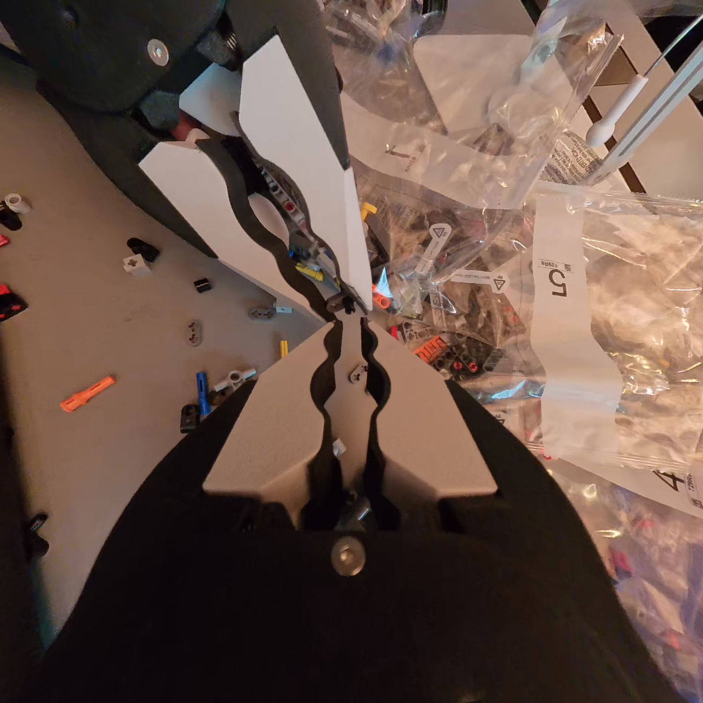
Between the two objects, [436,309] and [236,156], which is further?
[436,309]

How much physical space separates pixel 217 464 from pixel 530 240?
23.1cm

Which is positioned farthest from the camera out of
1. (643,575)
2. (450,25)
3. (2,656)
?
(450,25)

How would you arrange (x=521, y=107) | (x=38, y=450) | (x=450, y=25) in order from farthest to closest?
(x=450, y=25), (x=521, y=107), (x=38, y=450)

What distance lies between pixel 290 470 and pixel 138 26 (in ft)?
0.43

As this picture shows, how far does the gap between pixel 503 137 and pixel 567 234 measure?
99 millimetres

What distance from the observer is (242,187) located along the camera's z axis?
0.12 metres

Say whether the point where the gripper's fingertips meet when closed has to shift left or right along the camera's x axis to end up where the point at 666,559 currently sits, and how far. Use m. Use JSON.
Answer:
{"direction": "right", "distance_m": 0.187}

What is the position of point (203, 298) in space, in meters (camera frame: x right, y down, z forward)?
(-0.092, -0.033, 0.184)

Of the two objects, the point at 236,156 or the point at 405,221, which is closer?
the point at 236,156

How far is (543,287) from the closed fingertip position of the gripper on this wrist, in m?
0.14

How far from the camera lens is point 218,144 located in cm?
11.3

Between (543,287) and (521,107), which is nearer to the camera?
(543,287)

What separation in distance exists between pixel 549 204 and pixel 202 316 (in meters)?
0.25

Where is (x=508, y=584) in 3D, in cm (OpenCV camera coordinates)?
(2.5, 3.7, 4.6)

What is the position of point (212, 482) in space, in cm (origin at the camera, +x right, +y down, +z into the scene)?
(-3.0, 2.9, 6.5)

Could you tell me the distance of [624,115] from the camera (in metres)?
0.32

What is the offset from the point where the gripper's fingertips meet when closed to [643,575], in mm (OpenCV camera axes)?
(167, 144, 17)

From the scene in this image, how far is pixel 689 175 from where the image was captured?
12.41 inches

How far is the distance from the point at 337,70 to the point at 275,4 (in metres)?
0.21

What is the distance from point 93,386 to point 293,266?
0.12 m

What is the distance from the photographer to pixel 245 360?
180 mm

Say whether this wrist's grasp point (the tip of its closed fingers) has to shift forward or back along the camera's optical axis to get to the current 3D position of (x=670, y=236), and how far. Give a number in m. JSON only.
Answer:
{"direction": "forward", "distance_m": 0.056}

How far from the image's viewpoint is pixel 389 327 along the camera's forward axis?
20.3cm

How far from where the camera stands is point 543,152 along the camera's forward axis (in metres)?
0.19

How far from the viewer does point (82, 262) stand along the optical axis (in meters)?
0.17

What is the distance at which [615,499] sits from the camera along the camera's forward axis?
190 mm
